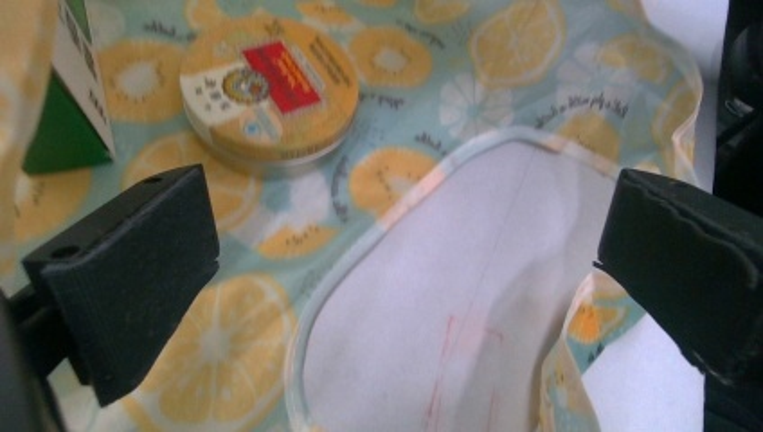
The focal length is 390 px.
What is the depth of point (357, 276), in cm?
15.0
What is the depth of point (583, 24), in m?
0.198
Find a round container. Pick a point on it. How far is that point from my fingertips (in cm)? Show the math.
Where the fingertips would meet: pixel (398, 199), depth ~ 10.8 cm
Round container: pixel (269, 78), depth ~ 15.7 cm
Forward = object depth - fingertip depth = 15.7 - 10.8 = 4.9 cm
Right of the fingertips ~ -5.0 cm
Down from the fingertips ~ -5.1 cm
Straight-line distance = sqrt(forward**2 + right**2 + down**2) = sqrt(4.9**2 + (-5.0)**2 + (-5.1)**2) = 8.7 cm
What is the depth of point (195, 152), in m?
0.158
